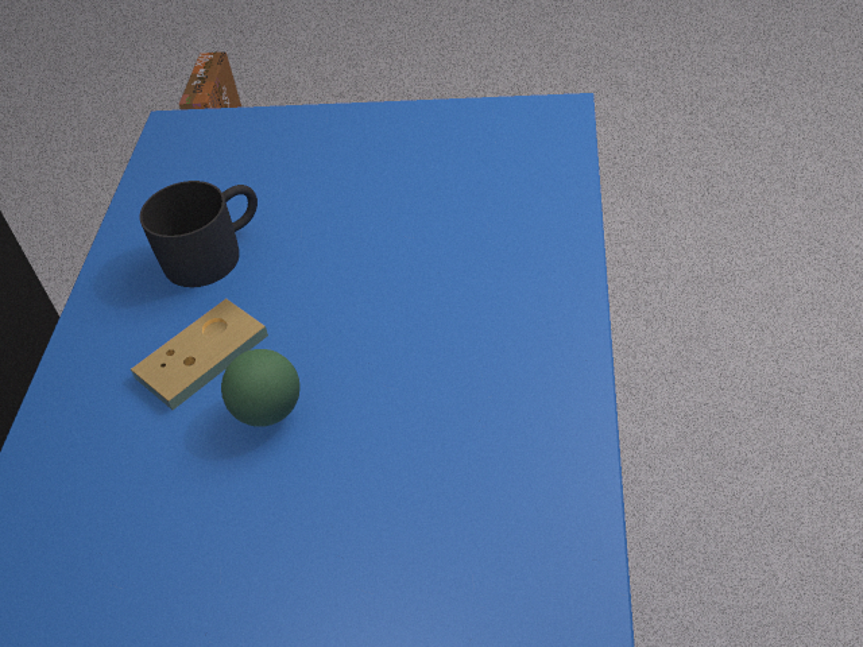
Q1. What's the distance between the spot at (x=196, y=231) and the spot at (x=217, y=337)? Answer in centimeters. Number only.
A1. 10.6

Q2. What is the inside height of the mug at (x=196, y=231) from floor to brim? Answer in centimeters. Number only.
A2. 6.3

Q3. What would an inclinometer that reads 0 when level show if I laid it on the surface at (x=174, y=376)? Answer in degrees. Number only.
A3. 0

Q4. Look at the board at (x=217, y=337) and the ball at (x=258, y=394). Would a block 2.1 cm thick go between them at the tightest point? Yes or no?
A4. yes

